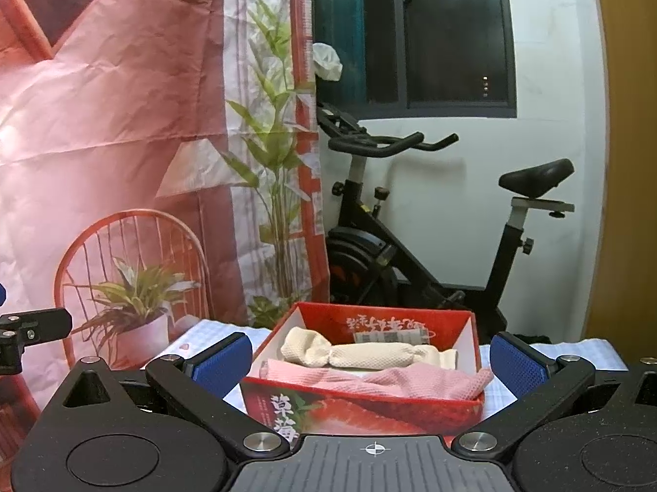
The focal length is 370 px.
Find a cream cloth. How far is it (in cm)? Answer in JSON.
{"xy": [304, 347], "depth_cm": 53.1}
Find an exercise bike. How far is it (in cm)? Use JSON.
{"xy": [367, 256], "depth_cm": 132.5}
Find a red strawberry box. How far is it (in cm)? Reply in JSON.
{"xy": [291, 408], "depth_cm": 42.0}
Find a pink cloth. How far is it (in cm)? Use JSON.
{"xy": [419, 380], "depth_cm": 42.7}
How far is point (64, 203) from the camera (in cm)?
49.6
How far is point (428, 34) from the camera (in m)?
1.414
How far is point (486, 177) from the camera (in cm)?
136.0
